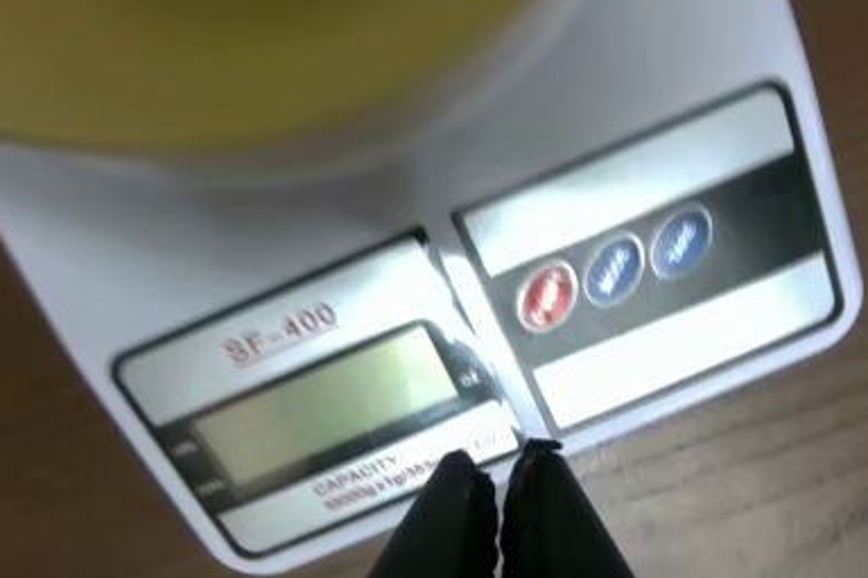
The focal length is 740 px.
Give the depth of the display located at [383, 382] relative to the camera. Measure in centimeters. 14.9
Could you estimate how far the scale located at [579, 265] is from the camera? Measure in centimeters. 14.6
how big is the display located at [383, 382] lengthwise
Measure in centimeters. 5.1
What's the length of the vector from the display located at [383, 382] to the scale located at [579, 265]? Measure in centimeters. 4.6
